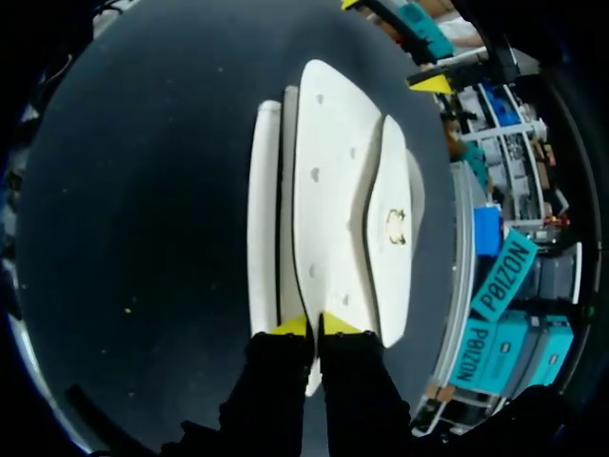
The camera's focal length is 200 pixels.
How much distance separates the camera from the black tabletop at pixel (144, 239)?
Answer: 0.092 meters
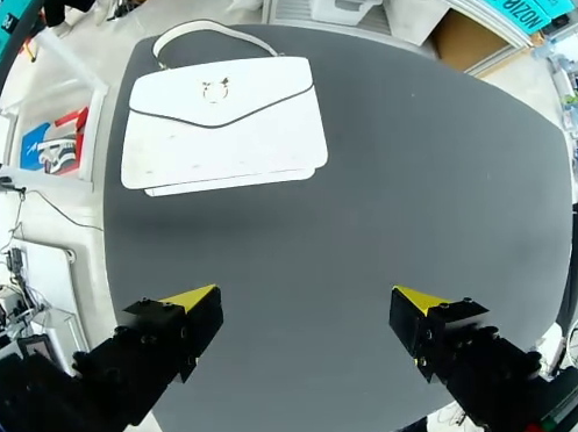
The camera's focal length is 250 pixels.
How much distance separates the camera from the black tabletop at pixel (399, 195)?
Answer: 0.294 meters
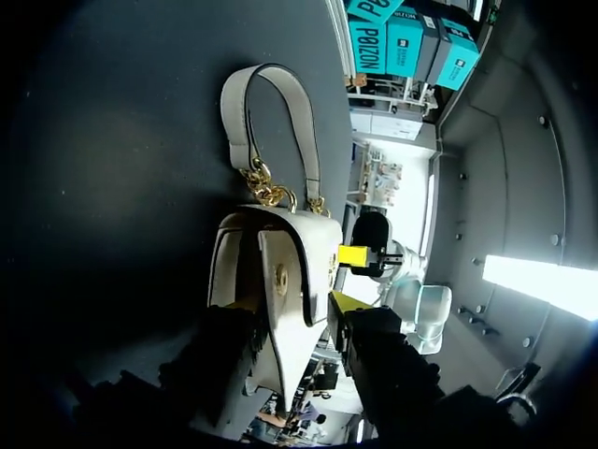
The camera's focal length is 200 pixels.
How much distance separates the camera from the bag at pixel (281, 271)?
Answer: 0.095 meters
